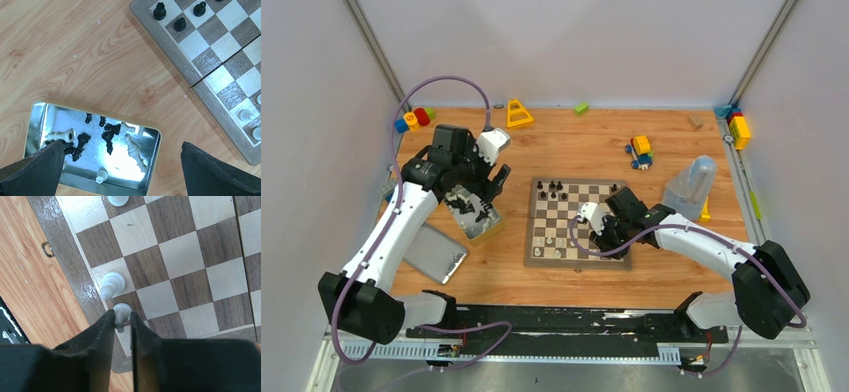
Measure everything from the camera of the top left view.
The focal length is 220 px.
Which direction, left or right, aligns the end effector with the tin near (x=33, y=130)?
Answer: left
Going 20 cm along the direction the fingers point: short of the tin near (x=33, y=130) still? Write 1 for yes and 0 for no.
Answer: 0
